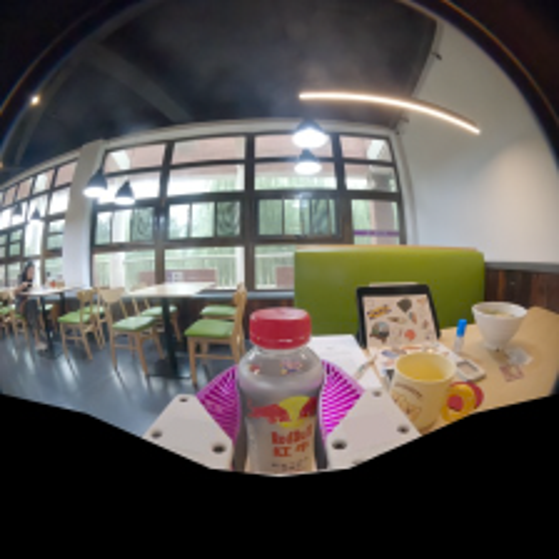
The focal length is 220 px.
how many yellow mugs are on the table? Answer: There is one yellow mug.
Check whether the distance from the camera to pixel (150,403) is below 3 m. Answer: Yes.
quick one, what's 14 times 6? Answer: 84
Which of these is closer to the viewer: pixel (415,128) or the spot @ (398,315)? Answer: The spot @ (398,315).
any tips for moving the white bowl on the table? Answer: Keep it level and grip it gently, in case there's something in it.
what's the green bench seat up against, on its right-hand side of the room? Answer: a white wall with dark wood panelling
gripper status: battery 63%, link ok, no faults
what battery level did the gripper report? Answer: 63%
